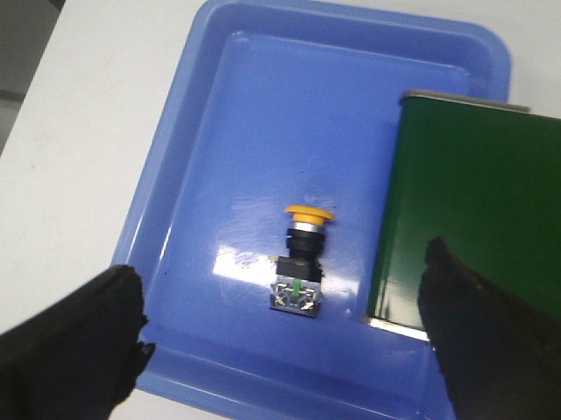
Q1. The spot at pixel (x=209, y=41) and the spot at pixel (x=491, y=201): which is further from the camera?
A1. The spot at pixel (x=209, y=41)

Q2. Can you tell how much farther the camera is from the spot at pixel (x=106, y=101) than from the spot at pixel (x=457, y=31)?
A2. 5.5 centimeters

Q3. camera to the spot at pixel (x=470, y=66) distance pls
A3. 35.4 centimeters

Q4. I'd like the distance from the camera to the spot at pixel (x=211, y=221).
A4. 35.2 centimeters

